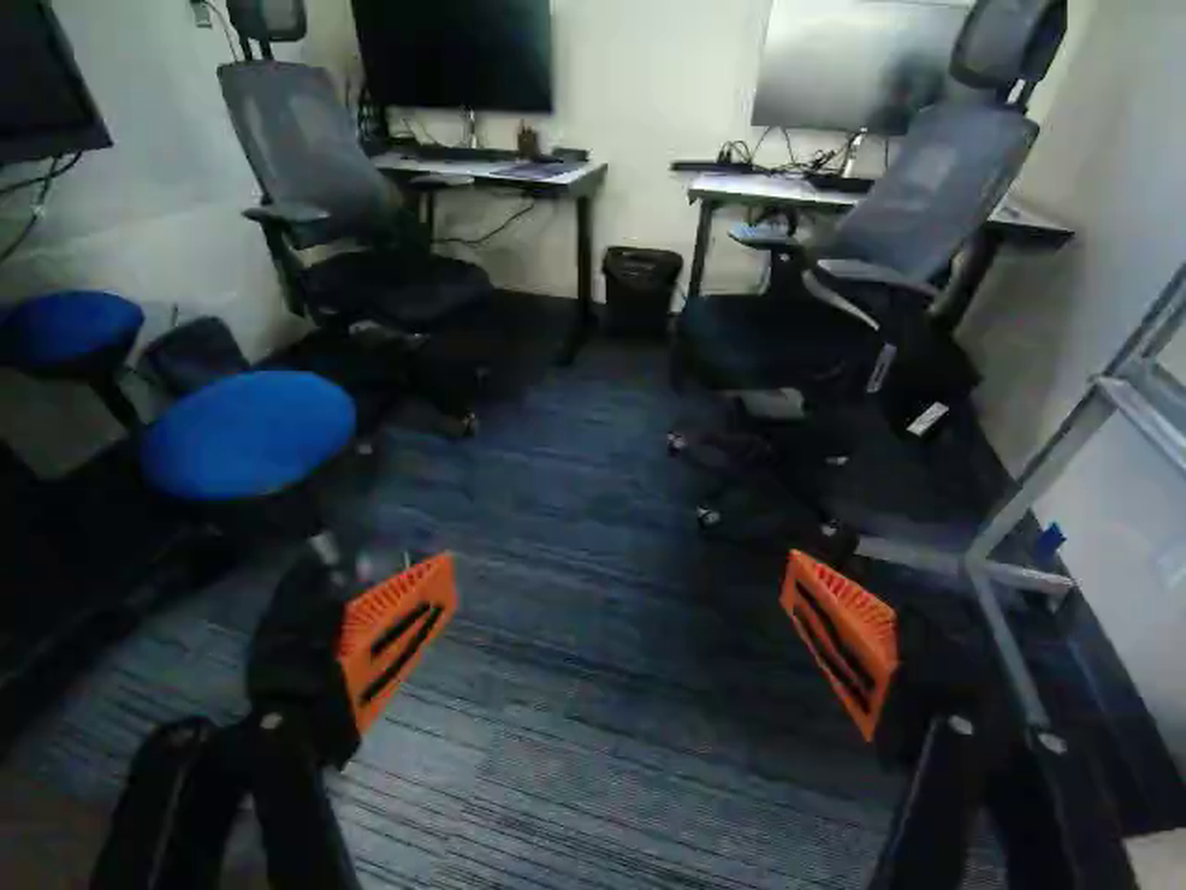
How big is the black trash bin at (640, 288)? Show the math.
Real span ≈ 40.2 cm
Endpoints: (636, 335), (644, 249)
Span in pixels = √((644 − 636)² + (335 − 249)²) = 86 px
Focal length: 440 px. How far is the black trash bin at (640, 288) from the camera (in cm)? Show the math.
Distance = focal length × real span / span in pixels = 440 × 40.2 / 86 = 205.7 cm
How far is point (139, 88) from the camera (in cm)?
124.3
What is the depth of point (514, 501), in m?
1.396
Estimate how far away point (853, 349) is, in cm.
106.4
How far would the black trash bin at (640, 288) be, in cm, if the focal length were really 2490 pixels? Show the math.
Distance = focal length × real span / span in pixels = 2490 × 40.2 / 86 = 1163.9 cm
